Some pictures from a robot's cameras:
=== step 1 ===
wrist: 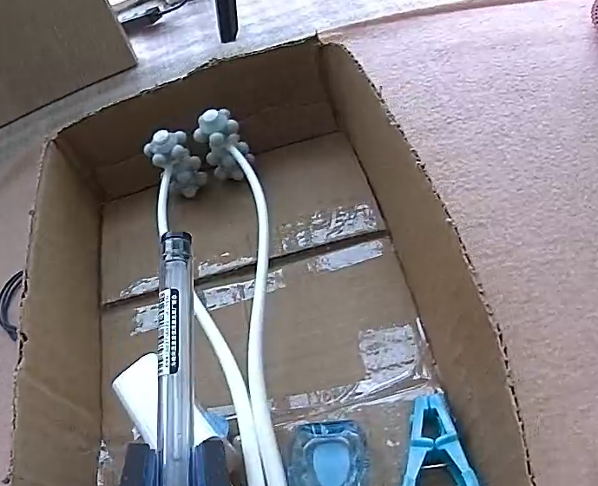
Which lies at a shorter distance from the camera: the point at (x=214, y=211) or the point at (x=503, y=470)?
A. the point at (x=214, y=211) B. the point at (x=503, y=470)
B.
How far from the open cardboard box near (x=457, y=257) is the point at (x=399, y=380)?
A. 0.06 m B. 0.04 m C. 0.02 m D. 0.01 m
A.
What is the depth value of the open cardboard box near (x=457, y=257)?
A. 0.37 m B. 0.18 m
B.
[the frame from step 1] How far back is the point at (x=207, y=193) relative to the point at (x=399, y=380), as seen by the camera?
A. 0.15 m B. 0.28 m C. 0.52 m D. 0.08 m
D.
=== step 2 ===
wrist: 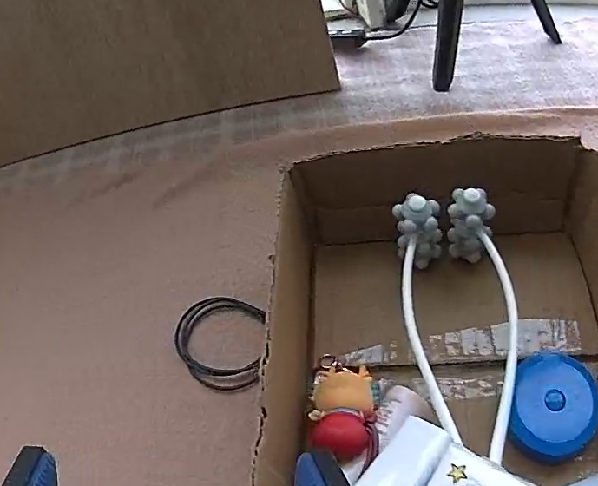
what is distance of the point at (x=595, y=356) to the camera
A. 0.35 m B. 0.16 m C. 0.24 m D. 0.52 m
C.
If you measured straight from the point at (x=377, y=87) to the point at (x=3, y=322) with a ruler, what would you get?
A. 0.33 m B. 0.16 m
A.
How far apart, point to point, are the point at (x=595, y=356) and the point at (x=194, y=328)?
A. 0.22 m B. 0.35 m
A.
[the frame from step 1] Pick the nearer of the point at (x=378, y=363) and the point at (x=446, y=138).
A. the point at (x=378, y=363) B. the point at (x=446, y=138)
A.
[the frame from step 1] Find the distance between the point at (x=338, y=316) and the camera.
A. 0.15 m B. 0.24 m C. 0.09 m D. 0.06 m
B.
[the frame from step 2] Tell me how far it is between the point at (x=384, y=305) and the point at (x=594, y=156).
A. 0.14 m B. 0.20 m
A.
